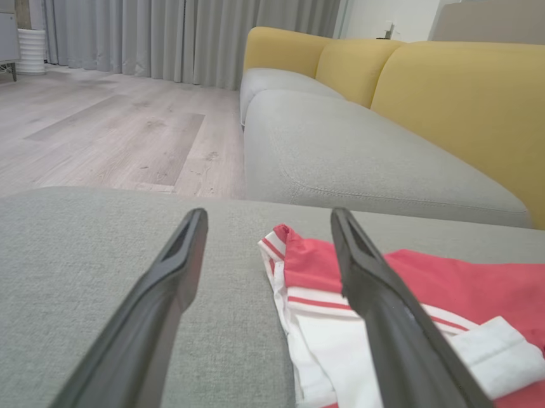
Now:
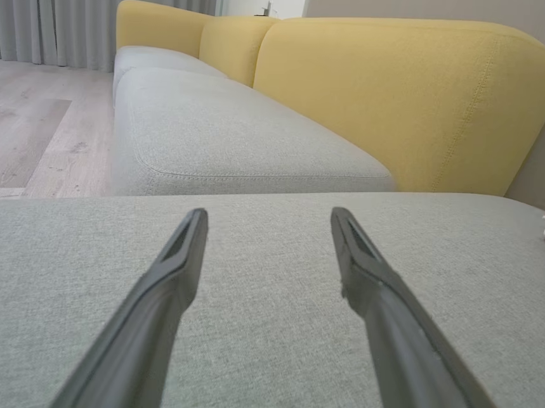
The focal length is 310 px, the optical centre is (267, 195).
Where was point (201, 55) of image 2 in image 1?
[318, 76]
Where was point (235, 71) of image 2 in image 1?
[353, 92]
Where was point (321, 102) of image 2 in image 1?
[447, 128]
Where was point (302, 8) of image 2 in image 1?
[428, 31]
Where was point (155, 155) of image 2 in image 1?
[299, 171]
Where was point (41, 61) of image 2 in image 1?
[180, 80]
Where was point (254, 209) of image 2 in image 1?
[400, 228]
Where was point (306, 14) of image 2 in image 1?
[433, 38]
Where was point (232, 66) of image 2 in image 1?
[350, 87]
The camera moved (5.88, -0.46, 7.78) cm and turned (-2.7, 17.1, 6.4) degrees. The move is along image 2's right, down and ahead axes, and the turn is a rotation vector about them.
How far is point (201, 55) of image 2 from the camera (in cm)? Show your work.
Match in image 1: (318, 76)
Lens distortion: small
Corrected for the turn = (318, 76) rotated by (2.7, -17.1, -6.4) degrees = (210, 59)
Parallax in x = 210 - 201 = 9 px, too small to triangulate
Estimated depth: about 239.6 cm
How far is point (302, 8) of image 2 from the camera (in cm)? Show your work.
Match in image 1: (428, 31)
Lens distortion: small
Corrected for the turn = (428, 31) rotated by (2.7, -17.1, -6.4) degrees = (308, 17)
Parallax in y = 17 - 8 = 9 px, too small to triangulate
Estimated depth: about 167.9 cm
